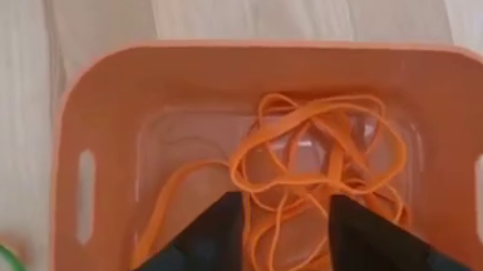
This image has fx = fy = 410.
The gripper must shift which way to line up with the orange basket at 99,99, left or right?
left
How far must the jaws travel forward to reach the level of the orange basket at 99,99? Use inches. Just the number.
2
